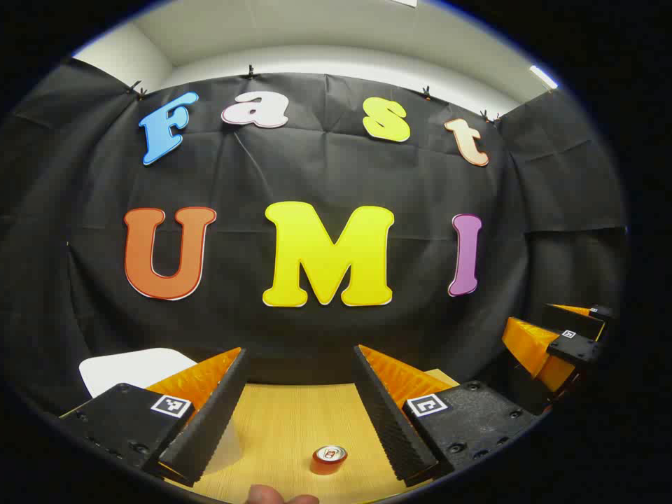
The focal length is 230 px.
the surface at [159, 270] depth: 0.454 m
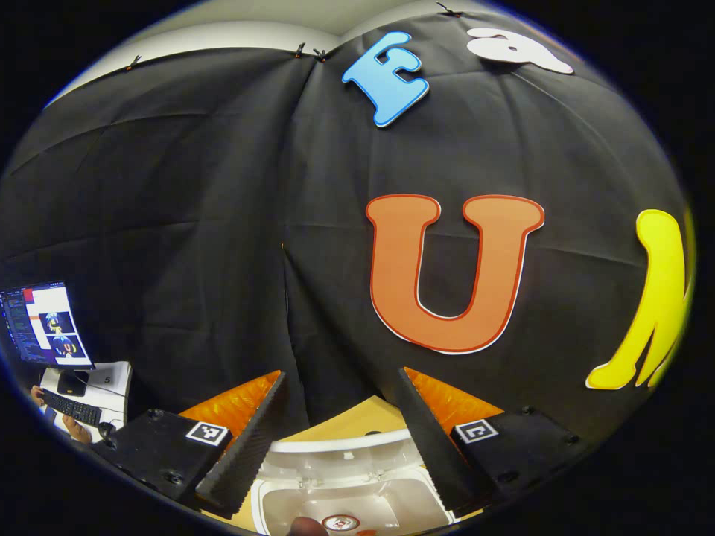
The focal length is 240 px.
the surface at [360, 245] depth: 0.461 m
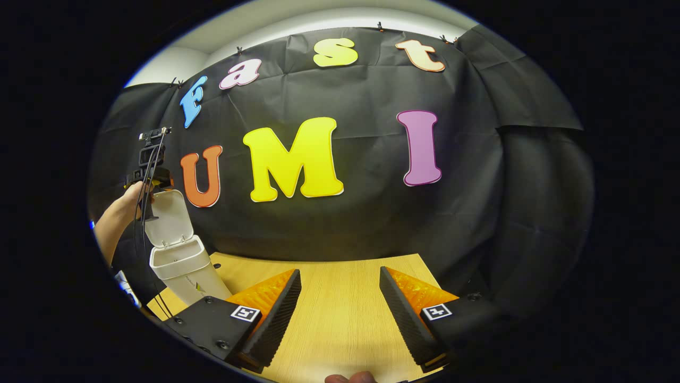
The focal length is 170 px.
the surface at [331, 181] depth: 0.575 m
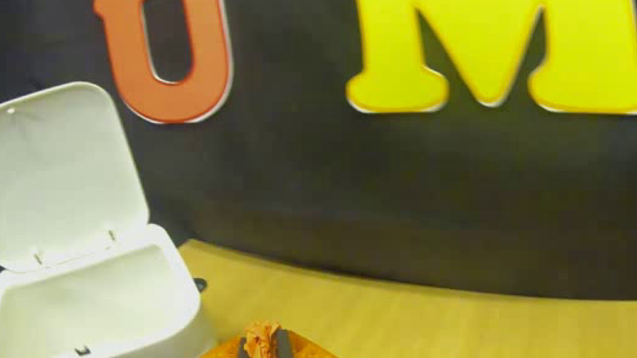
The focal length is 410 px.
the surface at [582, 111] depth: 0.361 m
